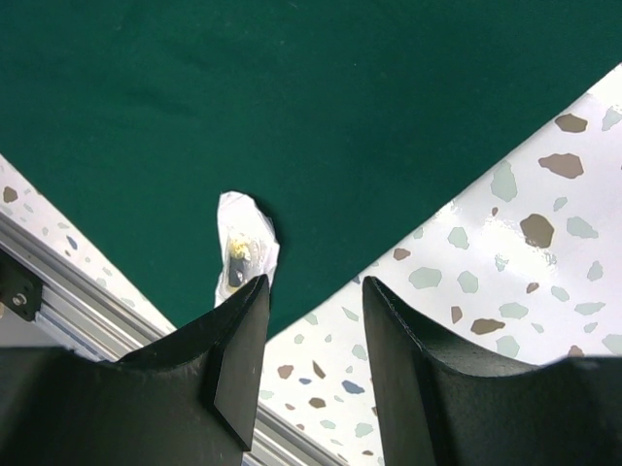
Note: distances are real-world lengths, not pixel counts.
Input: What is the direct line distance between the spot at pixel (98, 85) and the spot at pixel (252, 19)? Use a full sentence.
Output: The spot at pixel (98, 85) and the spot at pixel (252, 19) sit about 0.135 m from each other.
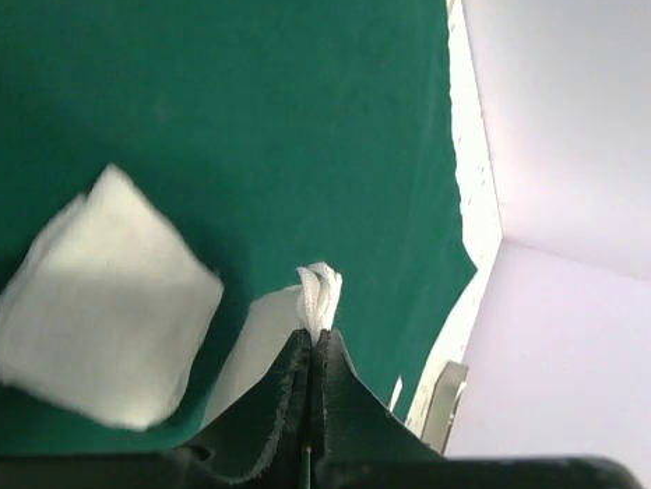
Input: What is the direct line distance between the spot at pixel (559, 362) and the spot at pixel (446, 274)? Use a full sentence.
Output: The spot at pixel (559, 362) and the spot at pixel (446, 274) sit about 0.574 m from each other.
